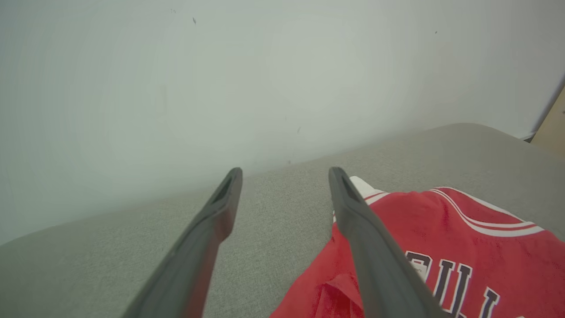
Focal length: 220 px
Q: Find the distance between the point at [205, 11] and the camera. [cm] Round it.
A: 38 cm.
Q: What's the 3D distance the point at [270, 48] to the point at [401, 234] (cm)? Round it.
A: Straight line: 41 cm.
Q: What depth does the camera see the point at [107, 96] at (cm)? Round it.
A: I'd estimate 39 cm.
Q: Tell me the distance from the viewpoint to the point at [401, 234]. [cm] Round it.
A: 24 cm from the camera.
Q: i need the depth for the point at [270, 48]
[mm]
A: Roughly 443 mm from the viewpoint.
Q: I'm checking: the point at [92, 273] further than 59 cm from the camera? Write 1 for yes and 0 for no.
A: 0
